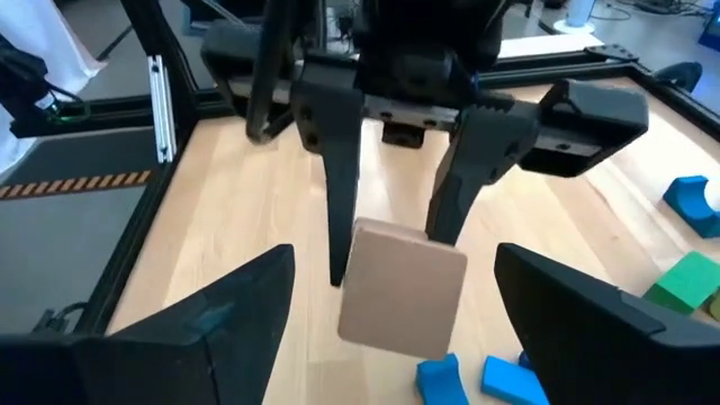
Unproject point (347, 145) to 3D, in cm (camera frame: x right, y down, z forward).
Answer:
(-0.4, -2.2, 14.8)

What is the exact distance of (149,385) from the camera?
4.5 cm

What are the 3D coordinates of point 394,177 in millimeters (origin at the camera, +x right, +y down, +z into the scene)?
(46, -29, 463)

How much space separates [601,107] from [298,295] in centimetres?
28.7

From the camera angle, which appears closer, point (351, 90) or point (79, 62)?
point (351, 90)

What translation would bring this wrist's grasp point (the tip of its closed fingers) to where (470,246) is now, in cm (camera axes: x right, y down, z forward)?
(10.5, 2.9, 26.5)

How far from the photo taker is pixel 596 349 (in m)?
0.067

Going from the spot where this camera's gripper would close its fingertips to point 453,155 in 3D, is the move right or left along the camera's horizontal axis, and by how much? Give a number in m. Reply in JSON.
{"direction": "right", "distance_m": 0.028}

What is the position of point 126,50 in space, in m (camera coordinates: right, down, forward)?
(-1.911, -1.237, 2.991)

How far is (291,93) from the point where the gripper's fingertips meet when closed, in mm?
79

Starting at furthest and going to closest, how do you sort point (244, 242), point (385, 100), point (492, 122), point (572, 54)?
point (572, 54) > point (244, 242) > point (385, 100) > point (492, 122)

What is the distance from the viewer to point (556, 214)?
1.305 ft

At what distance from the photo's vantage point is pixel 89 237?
153.3 centimetres

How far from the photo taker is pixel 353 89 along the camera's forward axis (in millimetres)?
142

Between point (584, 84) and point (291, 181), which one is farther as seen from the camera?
point (291, 181)

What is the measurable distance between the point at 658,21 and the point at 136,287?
387.2cm

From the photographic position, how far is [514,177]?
44.6 cm

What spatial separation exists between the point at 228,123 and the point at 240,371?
1.869 feet

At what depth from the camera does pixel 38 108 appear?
568 millimetres

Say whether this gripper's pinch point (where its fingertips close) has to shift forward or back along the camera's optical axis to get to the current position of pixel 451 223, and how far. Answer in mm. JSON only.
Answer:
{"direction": "forward", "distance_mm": 34}

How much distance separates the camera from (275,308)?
0.088 metres

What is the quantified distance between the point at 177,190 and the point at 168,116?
0.125 m

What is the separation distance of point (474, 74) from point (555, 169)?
0.233ft

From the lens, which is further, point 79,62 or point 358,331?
point 79,62

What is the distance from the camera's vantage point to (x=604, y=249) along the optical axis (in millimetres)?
361

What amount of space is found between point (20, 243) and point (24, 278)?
23.1 centimetres

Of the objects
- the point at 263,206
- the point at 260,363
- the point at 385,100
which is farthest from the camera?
the point at 263,206
